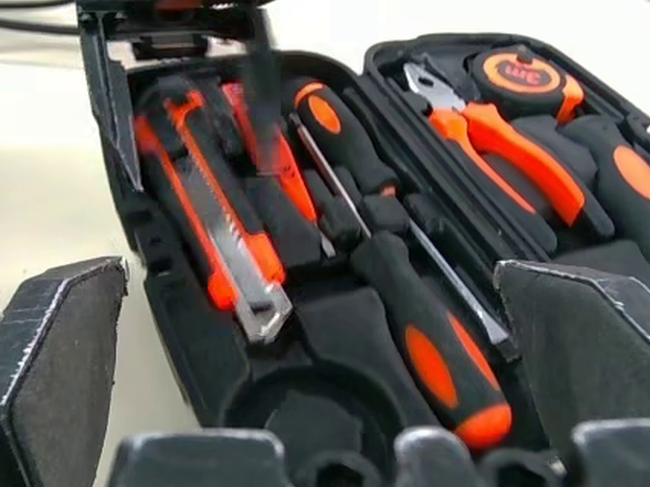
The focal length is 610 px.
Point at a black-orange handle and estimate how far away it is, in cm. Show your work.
Pixel: (441, 353)
Endpoints: (405, 357), (461, 324)
Size in pixels = √((461 − 405)² + (357 − 324)²) = 65 px
Physical size ≈ 2.4 cm
Depth = focal length × physical size ÷ size in pixels = 610 × 2.4 ÷ 65 = 22.5 cm
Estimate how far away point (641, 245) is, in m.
0.258
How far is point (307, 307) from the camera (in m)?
0.222
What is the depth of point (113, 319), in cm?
9.7
